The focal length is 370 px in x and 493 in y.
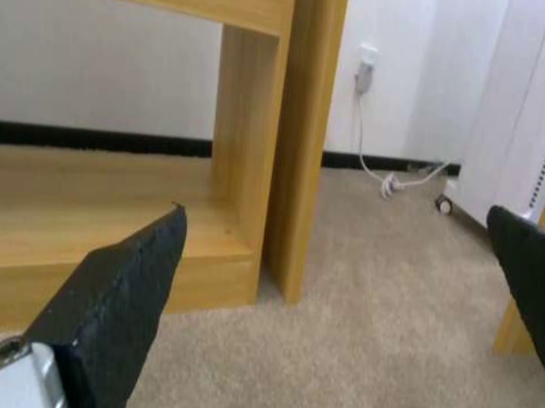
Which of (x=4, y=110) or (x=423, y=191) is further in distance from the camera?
(x=423, y=191)

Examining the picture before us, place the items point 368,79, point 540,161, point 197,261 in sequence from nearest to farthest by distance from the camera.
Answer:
point 197,261
point 540,161
point 368,79

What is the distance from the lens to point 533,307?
94 mm

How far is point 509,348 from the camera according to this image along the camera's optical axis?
2.349 ft

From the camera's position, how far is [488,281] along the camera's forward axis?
0.96 meters

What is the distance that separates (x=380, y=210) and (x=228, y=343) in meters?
0.72

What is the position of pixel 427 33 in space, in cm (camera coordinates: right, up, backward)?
(59.7, 49.3, -137.2)

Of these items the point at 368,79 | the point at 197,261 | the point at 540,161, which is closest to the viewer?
the point at 197,261

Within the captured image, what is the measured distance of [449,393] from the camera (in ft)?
2.06

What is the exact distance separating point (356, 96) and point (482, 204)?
0.53m

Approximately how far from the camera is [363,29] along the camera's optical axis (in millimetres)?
1287

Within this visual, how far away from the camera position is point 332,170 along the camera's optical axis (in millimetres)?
1408

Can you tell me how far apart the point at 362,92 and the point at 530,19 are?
554 mm

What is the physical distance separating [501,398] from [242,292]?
0.51m

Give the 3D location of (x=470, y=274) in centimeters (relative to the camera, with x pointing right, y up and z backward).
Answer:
(55.2, -14.8, -96.7)

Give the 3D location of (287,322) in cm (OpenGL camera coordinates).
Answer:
(3.0, -17.3, -70.8)

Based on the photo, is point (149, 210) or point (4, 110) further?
point (4, 110)

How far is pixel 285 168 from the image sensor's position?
0.72 meters

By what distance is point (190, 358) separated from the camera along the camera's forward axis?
60.8 cm

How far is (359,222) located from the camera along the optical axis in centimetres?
109.8

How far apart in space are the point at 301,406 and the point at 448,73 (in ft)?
4.26

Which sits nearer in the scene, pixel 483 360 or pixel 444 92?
pixel 483 360

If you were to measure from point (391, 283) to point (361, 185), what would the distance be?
50.3cm
